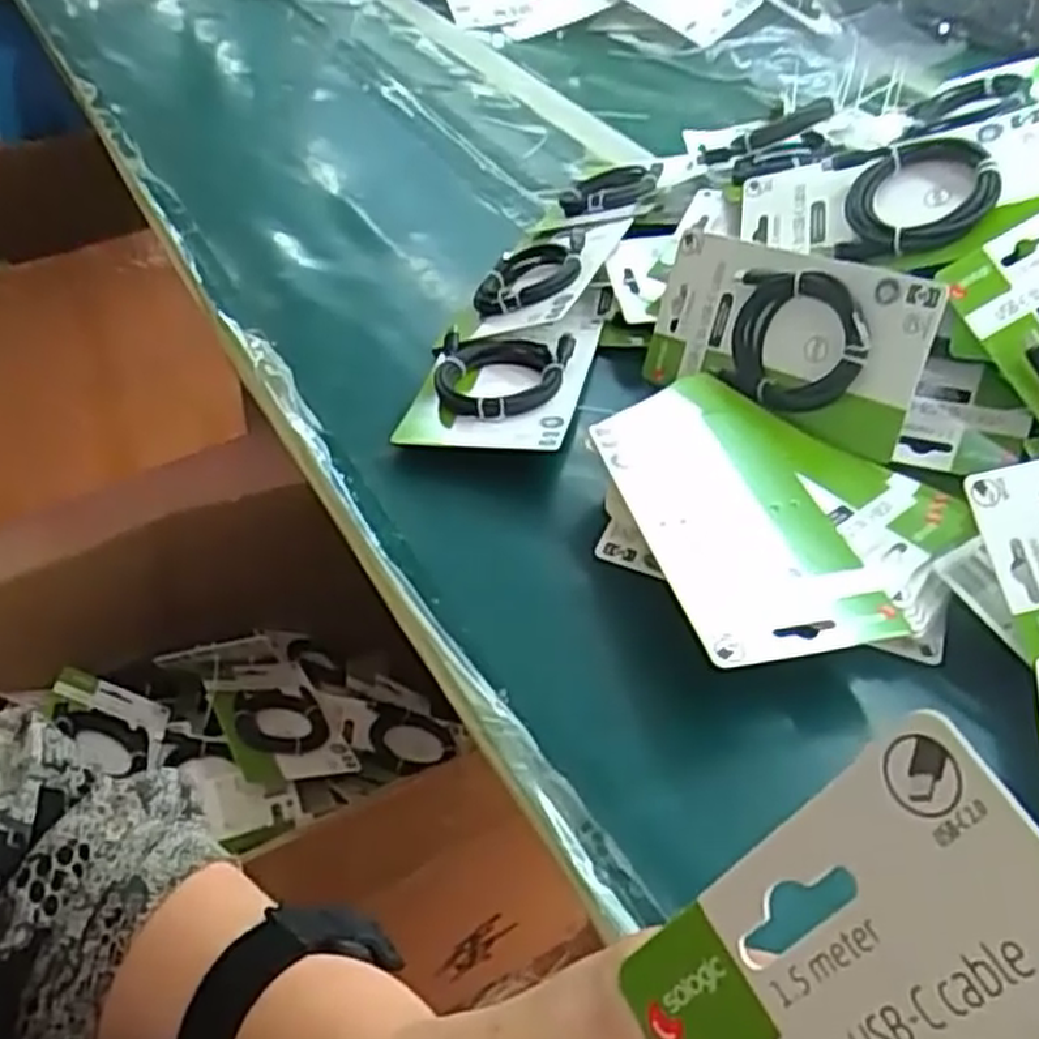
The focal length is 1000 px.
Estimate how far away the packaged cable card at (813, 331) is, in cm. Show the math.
Edge pixels: (662, 293), (919, 382)
Real size ≈ 16.4 cm
Size in pixels = √((919 - 662)² + (382 - 293)²) = 272 px
Distance from the camera = focal length × real size / size in pixels = 1000 × 16.4 / 272 = 60.3 cm
